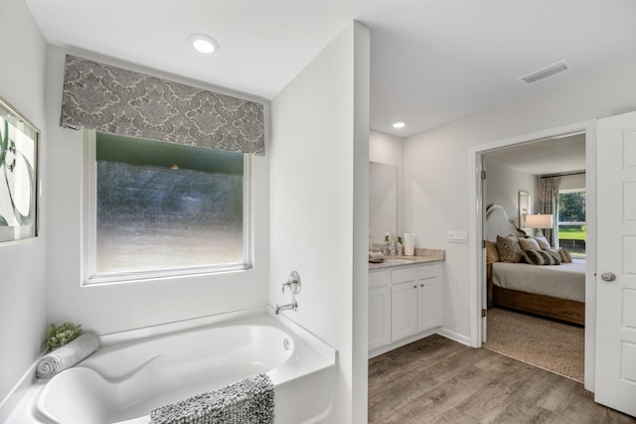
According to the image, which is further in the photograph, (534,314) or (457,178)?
(534,314)

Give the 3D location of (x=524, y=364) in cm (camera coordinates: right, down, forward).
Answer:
(186, 138, 248)

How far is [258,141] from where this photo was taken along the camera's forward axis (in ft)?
7.94

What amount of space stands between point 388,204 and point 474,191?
97 cm

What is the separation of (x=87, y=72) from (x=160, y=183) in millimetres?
813

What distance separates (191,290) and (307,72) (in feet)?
6.07

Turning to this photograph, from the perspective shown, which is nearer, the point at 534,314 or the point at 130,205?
the point at 130,205

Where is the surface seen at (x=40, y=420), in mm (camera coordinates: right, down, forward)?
(-1132, 851, 1118)

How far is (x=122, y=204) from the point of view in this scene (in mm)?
2010

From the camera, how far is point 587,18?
1.51 meters

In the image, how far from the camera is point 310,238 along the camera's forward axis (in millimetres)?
1889

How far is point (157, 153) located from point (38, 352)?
4.66 ft

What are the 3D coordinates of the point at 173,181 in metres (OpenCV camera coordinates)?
(-1.16, -0.25, 2.20)

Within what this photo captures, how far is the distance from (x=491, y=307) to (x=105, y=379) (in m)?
4.68

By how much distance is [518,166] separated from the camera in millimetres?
5438

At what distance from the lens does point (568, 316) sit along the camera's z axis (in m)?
3.42

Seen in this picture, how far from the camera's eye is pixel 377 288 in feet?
8.41

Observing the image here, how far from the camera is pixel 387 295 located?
2.64 metres

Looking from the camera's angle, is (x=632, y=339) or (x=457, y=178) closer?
(x=632, y=339)

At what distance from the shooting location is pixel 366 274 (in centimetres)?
157

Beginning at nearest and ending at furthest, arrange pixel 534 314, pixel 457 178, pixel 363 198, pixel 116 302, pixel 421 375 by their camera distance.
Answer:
pixel 363 198, pixel 116 302, pixel 421 375, pixel 457 178, pixel 534 314

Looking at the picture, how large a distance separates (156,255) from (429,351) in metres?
2.68

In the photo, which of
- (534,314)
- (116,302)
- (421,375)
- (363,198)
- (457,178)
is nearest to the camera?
(363,198)
